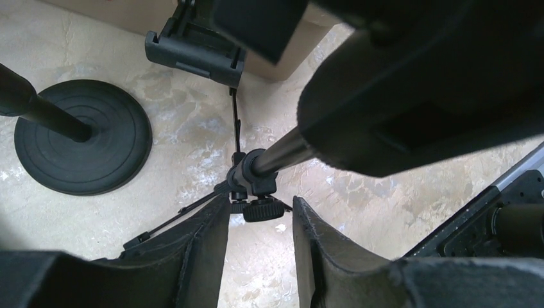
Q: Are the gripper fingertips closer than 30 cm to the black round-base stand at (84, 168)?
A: Yes.
